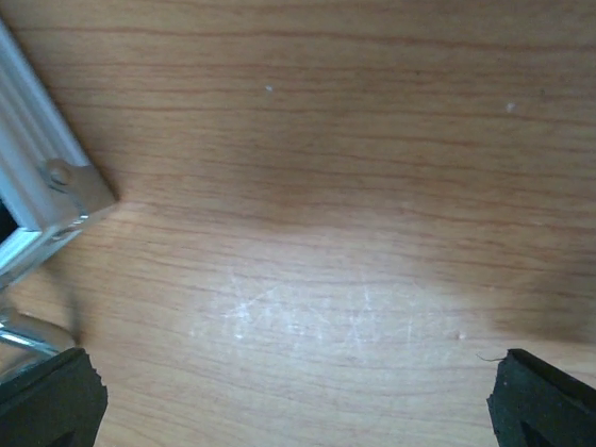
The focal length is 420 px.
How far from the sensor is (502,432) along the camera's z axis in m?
0.088

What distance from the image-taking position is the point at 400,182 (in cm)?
10.6

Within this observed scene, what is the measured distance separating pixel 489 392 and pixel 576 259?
0.142 ft

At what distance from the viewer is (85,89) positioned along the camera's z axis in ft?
0.424

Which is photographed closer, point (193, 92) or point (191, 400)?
point (193, 92)

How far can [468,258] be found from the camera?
0.106 meters

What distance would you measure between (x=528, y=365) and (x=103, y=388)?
3.58 inches

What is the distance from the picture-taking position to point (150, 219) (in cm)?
13.5

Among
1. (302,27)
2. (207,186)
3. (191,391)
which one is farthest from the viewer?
(191,391)

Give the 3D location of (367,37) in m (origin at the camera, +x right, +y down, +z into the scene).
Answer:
(0.017, -0.044, 0.099)

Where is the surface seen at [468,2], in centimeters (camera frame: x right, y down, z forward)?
(3.7, -4.8, 9.1)

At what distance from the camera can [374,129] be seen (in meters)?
0.105

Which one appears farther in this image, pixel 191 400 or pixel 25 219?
pixel 191 400

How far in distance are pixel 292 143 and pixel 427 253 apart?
46mm

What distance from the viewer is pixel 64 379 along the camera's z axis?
0.257ft

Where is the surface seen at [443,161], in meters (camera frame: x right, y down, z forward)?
(0.035, -0.015, 0.102)

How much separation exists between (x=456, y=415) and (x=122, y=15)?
150mm

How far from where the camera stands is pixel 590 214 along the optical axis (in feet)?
0.311

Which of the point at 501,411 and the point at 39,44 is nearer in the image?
the point at 501,411

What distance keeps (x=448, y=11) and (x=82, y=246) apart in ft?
0.448

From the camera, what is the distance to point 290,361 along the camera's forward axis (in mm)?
133

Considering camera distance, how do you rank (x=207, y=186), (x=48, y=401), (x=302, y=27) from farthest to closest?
(x=207, y=186), (x=302, y=27), (x=48, y=401)

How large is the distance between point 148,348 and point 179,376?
0.015 metres
